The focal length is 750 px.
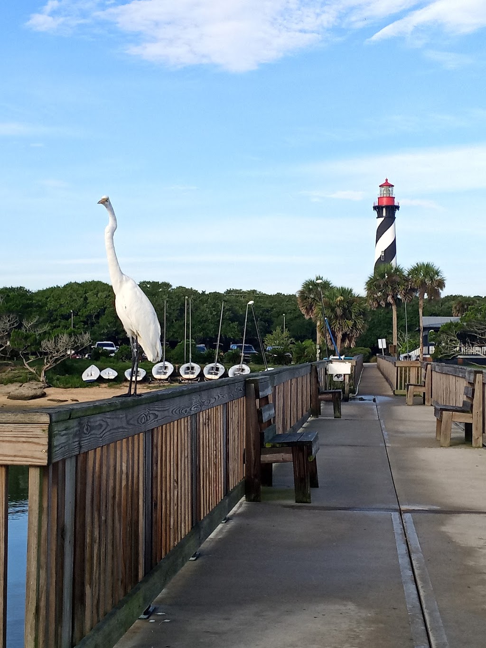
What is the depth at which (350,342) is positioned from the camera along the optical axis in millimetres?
64875

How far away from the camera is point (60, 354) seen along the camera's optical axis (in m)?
54.5

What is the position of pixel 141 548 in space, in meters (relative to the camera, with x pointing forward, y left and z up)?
(4.19, 0.57, -1.26)

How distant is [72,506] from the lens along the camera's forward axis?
10.3 feet

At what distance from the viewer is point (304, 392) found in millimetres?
15055

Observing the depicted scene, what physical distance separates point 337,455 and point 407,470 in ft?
4.74

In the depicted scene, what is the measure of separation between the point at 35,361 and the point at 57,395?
11.7m

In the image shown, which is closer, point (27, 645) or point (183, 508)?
point (27, 645)

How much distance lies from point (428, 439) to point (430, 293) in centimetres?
5373

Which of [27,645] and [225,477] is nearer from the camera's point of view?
[27,645]

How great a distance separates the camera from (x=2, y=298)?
71188mm

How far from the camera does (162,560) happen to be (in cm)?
460

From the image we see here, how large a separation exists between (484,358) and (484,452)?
3185 centimetres

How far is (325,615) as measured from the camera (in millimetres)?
4305

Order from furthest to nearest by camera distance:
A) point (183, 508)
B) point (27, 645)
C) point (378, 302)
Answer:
point (378, 302) → point (183, 508) → point (27, 645)

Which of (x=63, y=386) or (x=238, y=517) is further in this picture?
(x=63, y=386)

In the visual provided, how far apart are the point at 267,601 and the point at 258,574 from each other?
1.71ft

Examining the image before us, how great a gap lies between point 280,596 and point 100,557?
5.08ft

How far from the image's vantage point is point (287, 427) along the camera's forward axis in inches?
462

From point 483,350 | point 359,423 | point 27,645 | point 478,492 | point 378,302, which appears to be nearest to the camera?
point 27,645

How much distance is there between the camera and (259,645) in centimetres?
386

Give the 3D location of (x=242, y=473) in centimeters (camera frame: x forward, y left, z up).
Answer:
(754, 1, -151)

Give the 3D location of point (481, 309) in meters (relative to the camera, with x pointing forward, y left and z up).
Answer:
(31.42, -10.03, 0.60)
